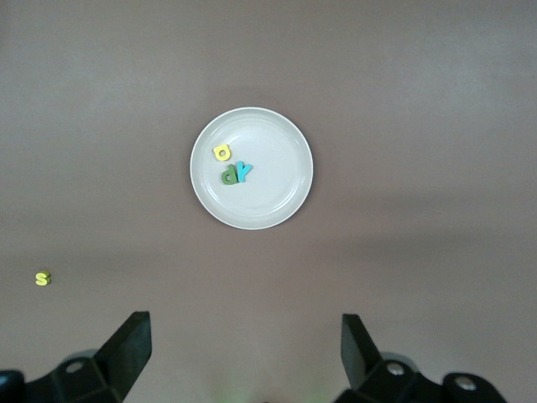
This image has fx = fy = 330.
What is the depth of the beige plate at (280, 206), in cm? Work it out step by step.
Physical size ≈ 19.9 cm
Edges: (190, 168), (313, 168)
Size in pixels = 313 - 190 = 123 px
Depth = focal length × physical size / size in pixels = 330 × 19.9 / 123 = 53.4 cm
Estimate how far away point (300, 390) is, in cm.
64.8
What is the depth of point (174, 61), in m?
0.509
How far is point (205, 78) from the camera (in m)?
0.516
